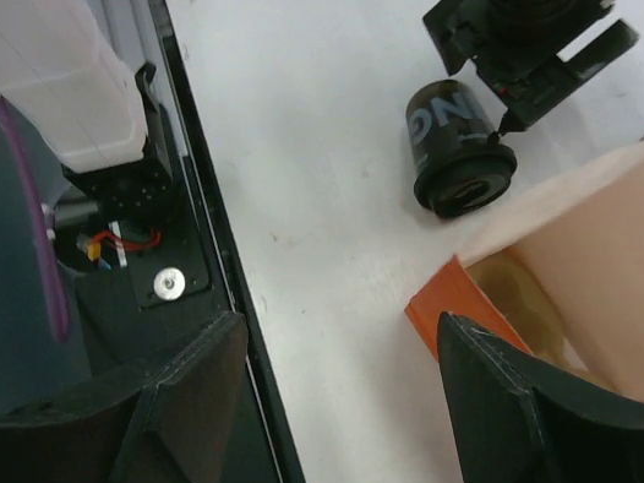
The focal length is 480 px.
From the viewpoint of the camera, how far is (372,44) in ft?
1.646

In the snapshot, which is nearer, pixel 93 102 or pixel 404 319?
pixel 93 102

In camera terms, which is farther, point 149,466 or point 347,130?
point 347,130

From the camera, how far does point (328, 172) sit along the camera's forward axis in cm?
46.9

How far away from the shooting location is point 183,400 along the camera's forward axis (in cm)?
9.7

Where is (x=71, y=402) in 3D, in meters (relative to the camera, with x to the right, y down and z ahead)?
(-0.040, 0.026, 0.079)

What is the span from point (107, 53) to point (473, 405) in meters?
0.267

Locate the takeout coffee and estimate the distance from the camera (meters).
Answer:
[449,147], 0.382 meters

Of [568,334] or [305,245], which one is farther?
[305,245]

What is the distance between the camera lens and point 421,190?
40.8 cm

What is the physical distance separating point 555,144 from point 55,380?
518 mm

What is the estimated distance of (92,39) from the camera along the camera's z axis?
0.253 meters

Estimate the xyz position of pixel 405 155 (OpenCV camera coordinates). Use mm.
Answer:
(82, -84, 470)

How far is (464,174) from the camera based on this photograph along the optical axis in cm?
38.4

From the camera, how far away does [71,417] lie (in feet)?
0.218

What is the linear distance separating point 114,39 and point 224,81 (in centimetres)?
13.0

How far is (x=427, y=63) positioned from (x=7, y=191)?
441 mm

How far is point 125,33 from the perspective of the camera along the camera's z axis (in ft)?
1.701
